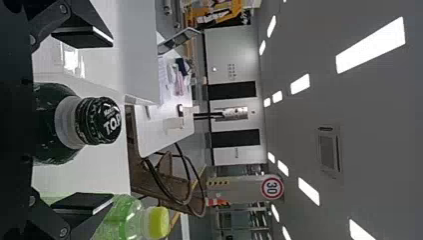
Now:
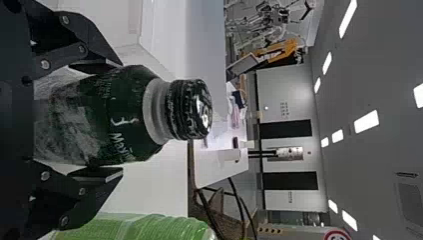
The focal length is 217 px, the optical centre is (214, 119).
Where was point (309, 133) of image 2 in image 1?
[254, 94]
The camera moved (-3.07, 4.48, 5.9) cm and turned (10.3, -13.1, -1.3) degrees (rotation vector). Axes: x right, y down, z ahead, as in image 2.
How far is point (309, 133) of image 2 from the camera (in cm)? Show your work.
Match in image 1: (254, 94)
Lens distortion: small
Corrected for the turn = (254, 94) rotated by (-10.3, 13.1, 1.3) degrees = (309, 134)
Disparity in y = 134 − 133 = 1 px, too small to triangulate
Depth ≈ 676.1 cm
